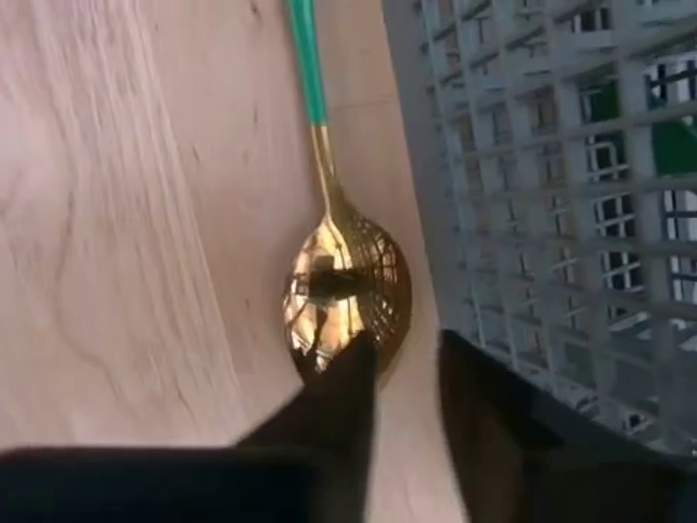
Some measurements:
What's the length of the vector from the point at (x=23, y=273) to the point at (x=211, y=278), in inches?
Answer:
2 inches.
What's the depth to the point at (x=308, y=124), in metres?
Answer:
0.15 metres.
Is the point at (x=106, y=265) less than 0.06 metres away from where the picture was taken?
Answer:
No.
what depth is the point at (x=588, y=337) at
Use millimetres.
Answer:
96 millimetres.
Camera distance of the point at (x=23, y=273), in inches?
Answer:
5 inches.
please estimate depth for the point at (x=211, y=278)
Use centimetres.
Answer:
14 centimetres.
